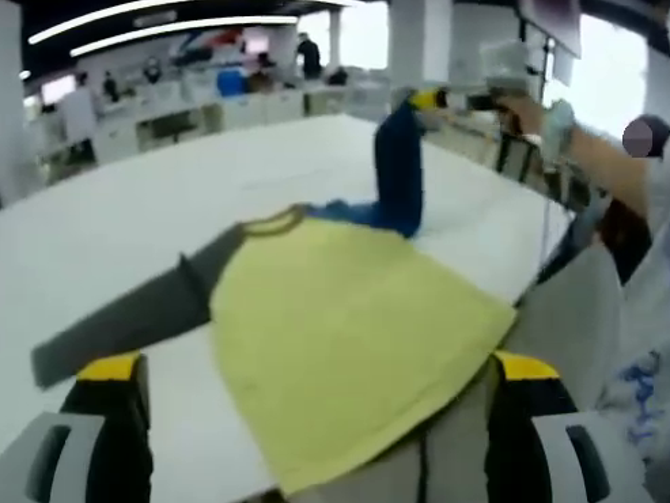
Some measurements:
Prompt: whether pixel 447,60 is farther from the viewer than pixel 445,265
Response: Yes

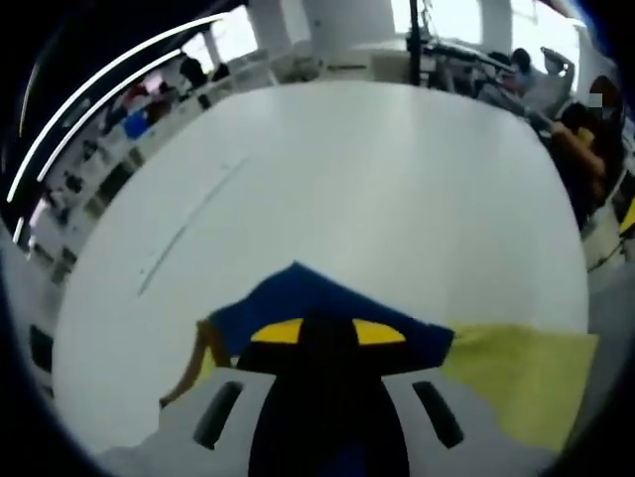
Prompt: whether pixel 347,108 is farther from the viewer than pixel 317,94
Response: No

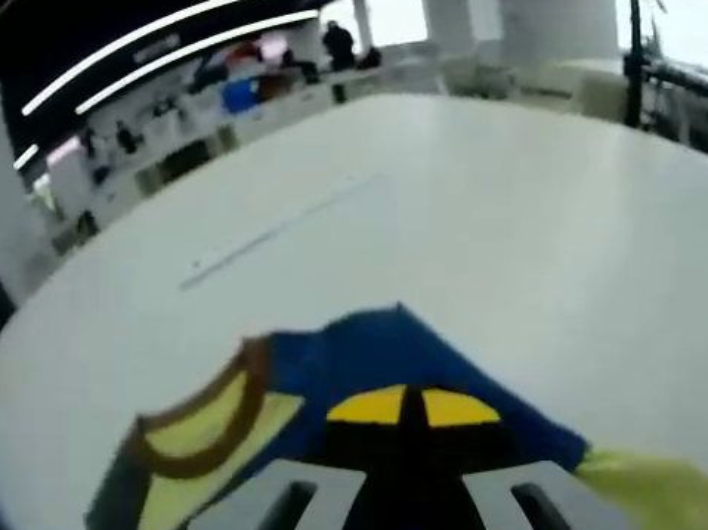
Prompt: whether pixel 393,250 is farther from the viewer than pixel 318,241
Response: No

